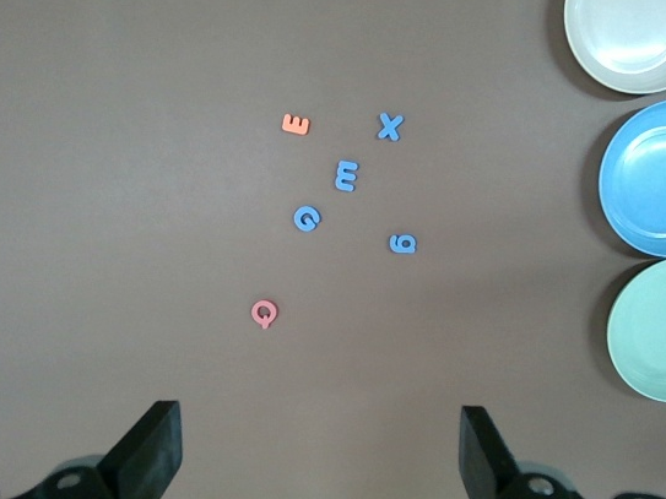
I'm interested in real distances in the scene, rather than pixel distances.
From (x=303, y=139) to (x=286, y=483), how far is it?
48.1 cm

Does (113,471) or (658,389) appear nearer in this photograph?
(113,471)

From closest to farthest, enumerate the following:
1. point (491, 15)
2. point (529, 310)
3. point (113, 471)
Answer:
point (113, 471) → point (491, 15) → point (529, 310)

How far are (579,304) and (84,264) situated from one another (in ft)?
2.202

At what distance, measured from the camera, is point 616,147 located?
58.6 centimetres

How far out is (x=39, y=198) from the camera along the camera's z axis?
641mm

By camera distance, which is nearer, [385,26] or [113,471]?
[113,471]

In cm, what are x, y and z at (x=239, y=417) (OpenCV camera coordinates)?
(-13.0, 23.5, 66.8)

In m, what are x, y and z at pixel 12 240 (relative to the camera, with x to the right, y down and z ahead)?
(-0.430, -0.012, 0.650)

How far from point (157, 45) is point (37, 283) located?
35.7 centimetres

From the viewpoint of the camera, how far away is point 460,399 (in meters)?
0.651

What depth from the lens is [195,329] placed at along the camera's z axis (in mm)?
655

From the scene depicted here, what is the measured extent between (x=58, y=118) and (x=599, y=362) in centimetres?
79.3

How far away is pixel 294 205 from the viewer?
2.060ft

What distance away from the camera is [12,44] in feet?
2.029

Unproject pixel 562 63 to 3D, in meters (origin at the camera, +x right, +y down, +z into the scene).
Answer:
(0.292, -0.237, 0.590)

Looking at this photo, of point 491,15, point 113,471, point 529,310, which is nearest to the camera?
point 113,471

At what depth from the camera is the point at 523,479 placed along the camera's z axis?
0.107 m

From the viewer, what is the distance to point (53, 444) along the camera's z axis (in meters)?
0.684

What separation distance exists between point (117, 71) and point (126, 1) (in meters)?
0.087

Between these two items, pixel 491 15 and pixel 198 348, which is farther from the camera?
pixel 198 348

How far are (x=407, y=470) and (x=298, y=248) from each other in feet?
1.149

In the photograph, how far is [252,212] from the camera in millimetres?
632
